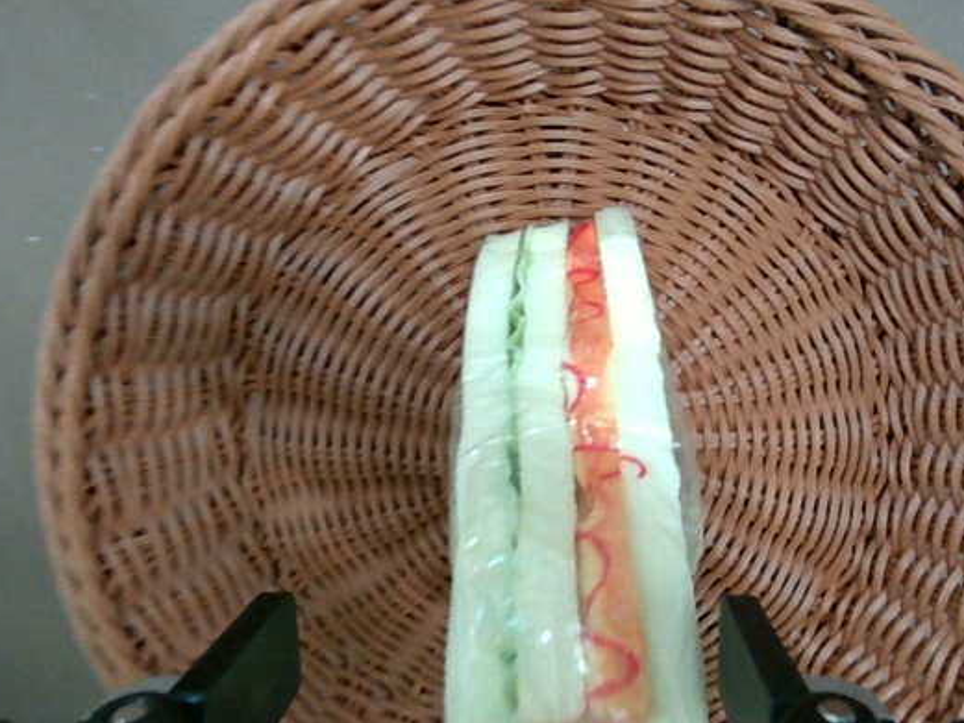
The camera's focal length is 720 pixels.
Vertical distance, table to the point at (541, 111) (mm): 16
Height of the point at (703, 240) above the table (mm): 19
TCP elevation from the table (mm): 94
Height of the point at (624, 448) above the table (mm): 92
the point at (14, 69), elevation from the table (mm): 0
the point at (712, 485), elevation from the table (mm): 18
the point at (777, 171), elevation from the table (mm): 18
